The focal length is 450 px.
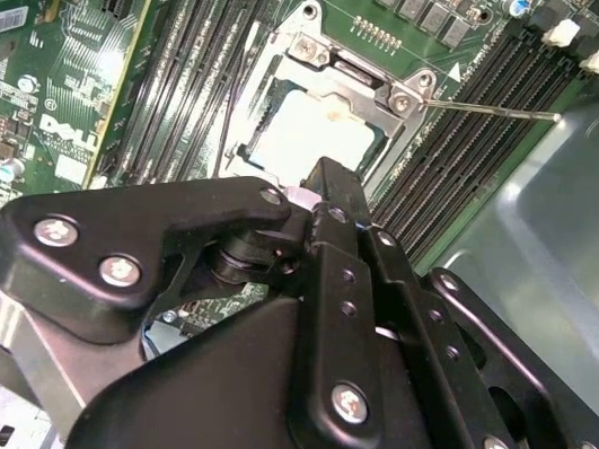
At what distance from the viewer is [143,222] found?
81mm

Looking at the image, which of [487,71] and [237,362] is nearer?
[237,362]

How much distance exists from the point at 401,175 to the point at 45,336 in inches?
6.85

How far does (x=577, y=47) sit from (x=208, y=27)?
0.14 metres

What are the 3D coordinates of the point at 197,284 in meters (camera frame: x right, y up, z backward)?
(-0.024, -0.014, -0.105)

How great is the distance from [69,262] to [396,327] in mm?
65

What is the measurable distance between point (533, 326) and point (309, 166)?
0.11m

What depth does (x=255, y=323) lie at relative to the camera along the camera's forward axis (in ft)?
0.26

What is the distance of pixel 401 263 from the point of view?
0.386ft

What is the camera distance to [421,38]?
0.595ft

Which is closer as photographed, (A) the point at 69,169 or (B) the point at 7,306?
(B) the point at 7,306

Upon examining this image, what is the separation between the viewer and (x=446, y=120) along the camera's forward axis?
7.77 inches

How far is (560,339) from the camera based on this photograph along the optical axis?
0.16 m

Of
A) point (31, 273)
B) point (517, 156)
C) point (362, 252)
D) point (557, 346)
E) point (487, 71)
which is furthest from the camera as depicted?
point (517, 156)

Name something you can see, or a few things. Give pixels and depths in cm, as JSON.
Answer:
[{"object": "cpu", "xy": [320, 131], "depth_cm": 19.6}, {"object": "thin metal lever", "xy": [494, 112], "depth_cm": 19.3}]

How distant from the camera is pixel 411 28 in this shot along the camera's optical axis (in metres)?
0.18

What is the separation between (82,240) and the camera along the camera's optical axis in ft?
0.23

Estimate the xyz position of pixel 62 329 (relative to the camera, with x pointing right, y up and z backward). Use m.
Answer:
(-0.036, -0.016, -0.068)
